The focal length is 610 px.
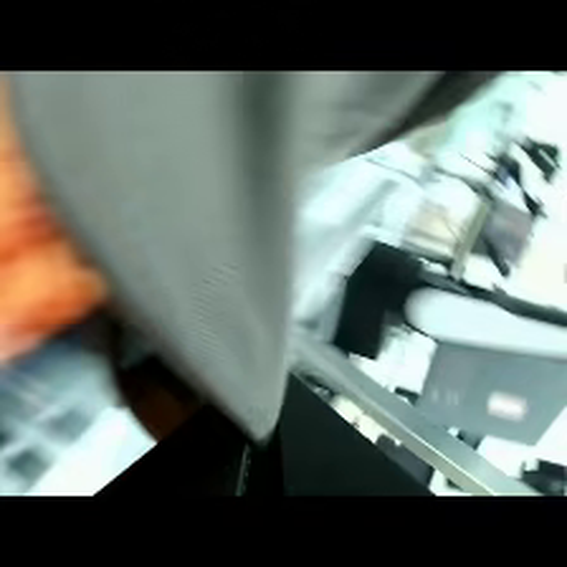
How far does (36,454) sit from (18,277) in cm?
11.4

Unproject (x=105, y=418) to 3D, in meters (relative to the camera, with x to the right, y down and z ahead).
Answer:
(-0.100, 0.079, 0.383)

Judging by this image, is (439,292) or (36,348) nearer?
(36,348)

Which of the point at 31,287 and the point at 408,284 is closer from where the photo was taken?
the point at 31,287

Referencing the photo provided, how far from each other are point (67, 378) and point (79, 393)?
0.018 meters

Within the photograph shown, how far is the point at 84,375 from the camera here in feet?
1.170

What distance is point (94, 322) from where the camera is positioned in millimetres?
348

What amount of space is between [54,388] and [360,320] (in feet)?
1.415

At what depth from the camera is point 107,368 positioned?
1.225ft

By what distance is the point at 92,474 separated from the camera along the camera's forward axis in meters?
0.388

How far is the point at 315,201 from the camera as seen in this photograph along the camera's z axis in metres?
0.590

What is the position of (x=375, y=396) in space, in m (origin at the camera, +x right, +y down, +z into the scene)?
(0.095, 0.088, 0.520)

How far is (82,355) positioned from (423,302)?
42.0 cm

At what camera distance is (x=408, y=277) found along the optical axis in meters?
0.664

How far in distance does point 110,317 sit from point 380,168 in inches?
21.28

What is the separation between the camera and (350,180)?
663mm

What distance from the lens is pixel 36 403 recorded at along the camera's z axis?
12.86 inches

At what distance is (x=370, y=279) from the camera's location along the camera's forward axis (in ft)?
2.223

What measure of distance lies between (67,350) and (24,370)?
3.0cm

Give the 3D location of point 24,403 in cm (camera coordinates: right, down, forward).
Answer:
(-12.6, 5.8, 31.7)

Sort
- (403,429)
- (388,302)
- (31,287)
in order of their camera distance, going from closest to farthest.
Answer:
(31,287) → (403,429) → (388,302)

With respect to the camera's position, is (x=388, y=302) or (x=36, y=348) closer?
(x=36, y=348)

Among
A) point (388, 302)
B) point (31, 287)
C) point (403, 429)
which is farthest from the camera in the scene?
point (388, 302)
